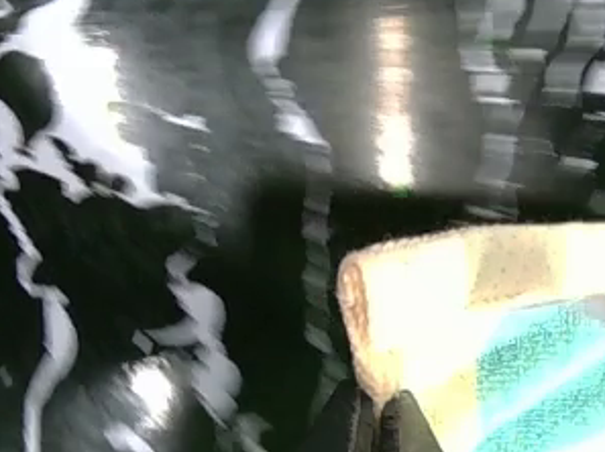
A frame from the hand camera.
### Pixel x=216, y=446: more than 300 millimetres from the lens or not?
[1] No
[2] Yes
1

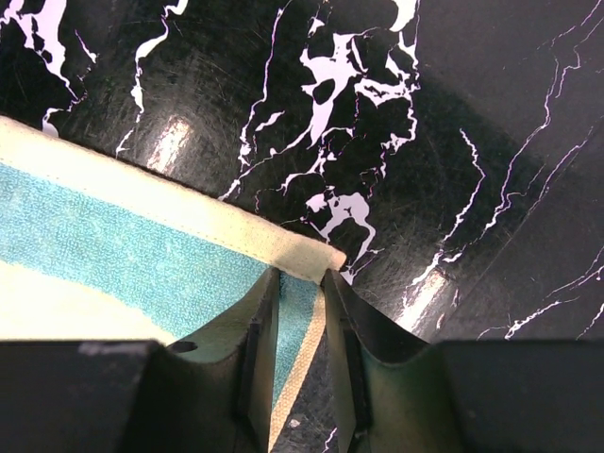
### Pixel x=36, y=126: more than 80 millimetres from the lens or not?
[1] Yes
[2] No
1

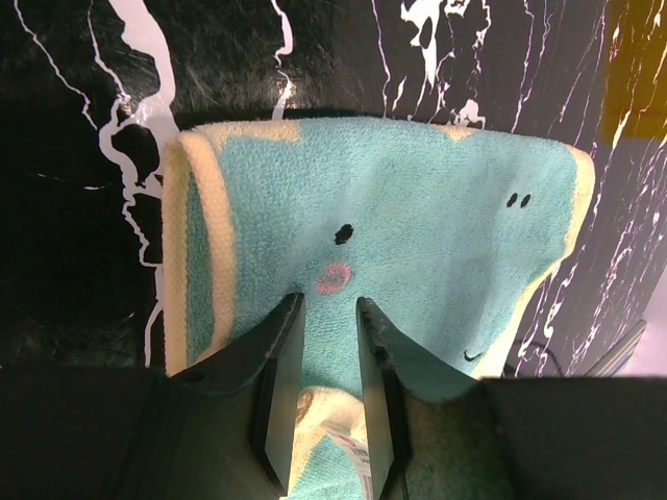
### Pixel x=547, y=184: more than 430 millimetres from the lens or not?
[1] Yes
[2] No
2

